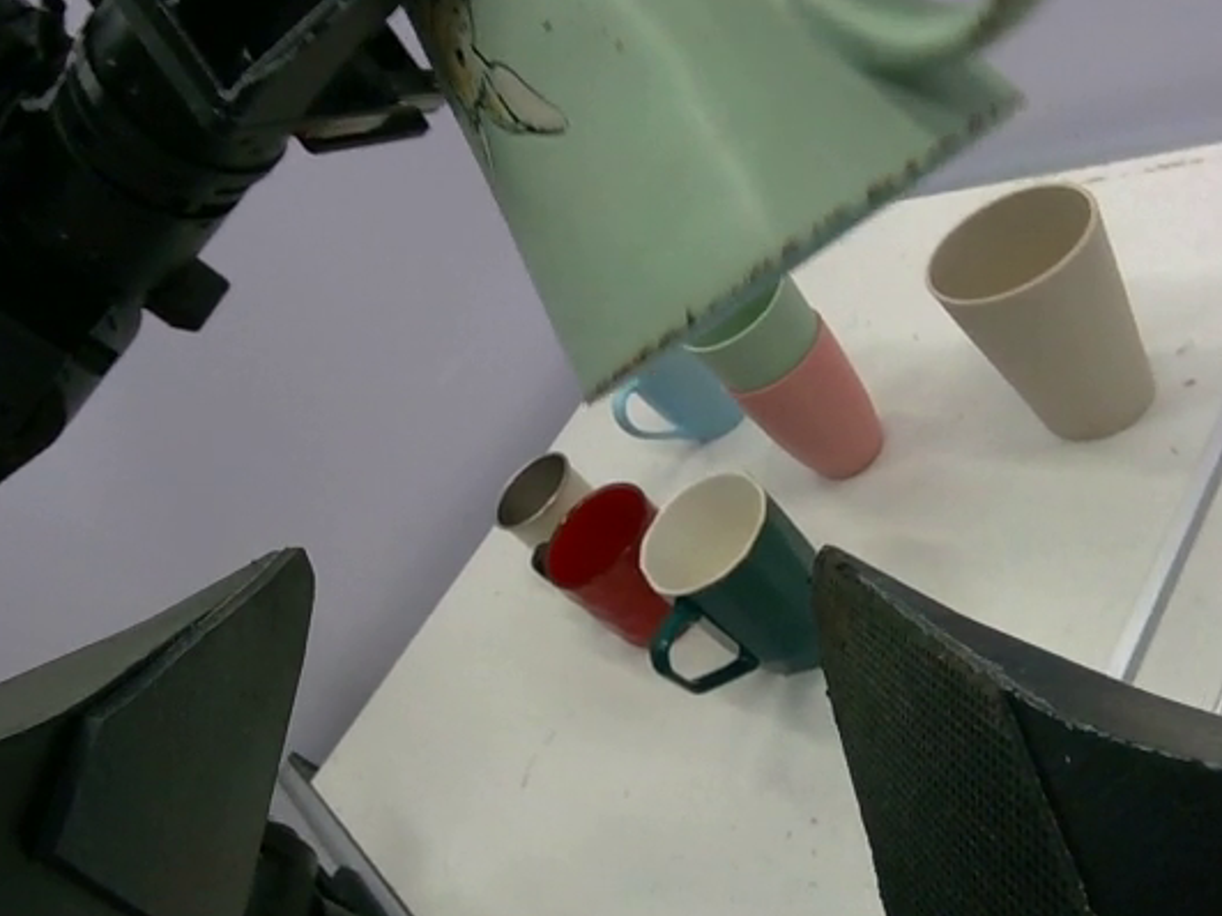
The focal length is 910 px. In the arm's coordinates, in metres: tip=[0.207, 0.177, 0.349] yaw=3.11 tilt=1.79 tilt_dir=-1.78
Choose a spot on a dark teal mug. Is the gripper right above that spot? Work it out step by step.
Dark teal mug: at (753, 544)
Where the gripper would land: below the image
Gap right in the image ≈ -0.058 m
Gap up in the image ≈ 0.247 m
Image right, in the arm's axes = (cos(yaw), sin(yaw)) = (cos(3.11), sin(3.11)) = (-1.000, 0.032)
Image up, in the arm's axes = (-sin(yaw), cos(yaw)) = (-0.032, -1.000)
Move = gap right * image right + gap up * image up = -0.058 * (-1.000, 0.032) + 0.247 * (-0.032, -1.000) = (0.050, -0.249) m
Goal = tip + move = (0.207, 0.177) + (0.050, -0.249) = (0.257, -0.072) m
Length of the move = sqrt(0.050^2 + (-0.249)^2) = 0.254 m
Lined up (within 0.02 m)? 0.254 >= 0.02, so no
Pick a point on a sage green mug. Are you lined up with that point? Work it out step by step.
Sage green mug: at (691, 86)
Where the gripper would land: below the image
Gap right in the image ≈ 0.059 m
Gap up in the image ≈ 0.042 m
Image right, in the arm's axes = (cos(yaw), sin(yaw)) = (cos(3.11), sin(3.11)) = (-1.000, 0.032)
Image up, in the arm's axes = (-sin(yaw), cos(yaw)) = (-0.032, -1.000)
Move = gap right * image right + gap up * image up = 0.059 * (-1.000, 0.032) + 0.042 * (-0.032, -1.000) = (-0.060, -0.040) m
Goal = tip + move = (0.207, 0.177) + (-0.060, -0.040) = (0.147, 0.137) m
Length of the move = sqrt((-0.060)^2 + (-0.040)^2) = 0.072 m
Lined up (within 0.02 m)? 0.072 >= 0.02, so no
